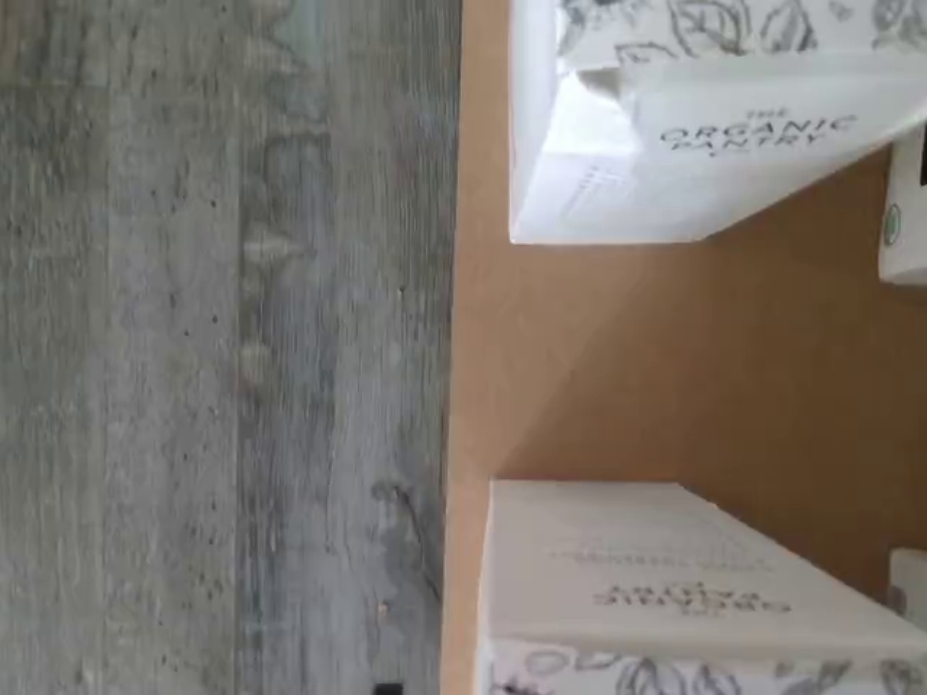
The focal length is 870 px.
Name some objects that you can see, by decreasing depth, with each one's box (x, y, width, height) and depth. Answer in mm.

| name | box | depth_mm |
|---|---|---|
| brown cardboard sheet | [442, 0, 485, 695] | 300 |
| white carton box | [477, 482, 450, 213] | 146 |
| white carton box | [510, 0, 417, 243] | 131 |

